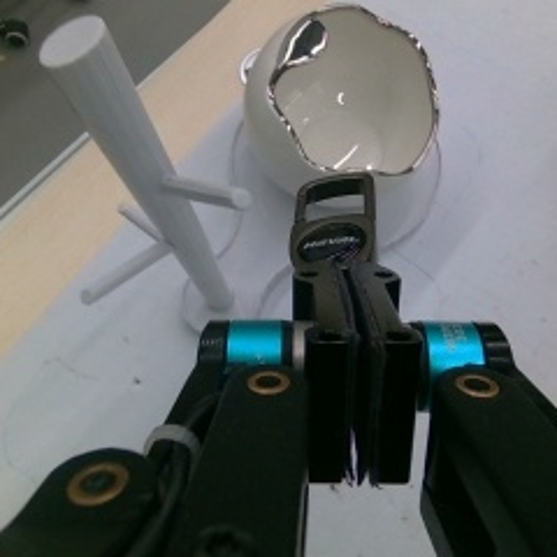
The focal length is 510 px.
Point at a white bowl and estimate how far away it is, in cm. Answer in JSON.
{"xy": [351, 105], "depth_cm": 38.7}
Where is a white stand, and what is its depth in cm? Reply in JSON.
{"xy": [138, 163], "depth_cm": 19.1}
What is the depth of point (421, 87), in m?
0.35
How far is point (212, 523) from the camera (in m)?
0.05
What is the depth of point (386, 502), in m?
0.33
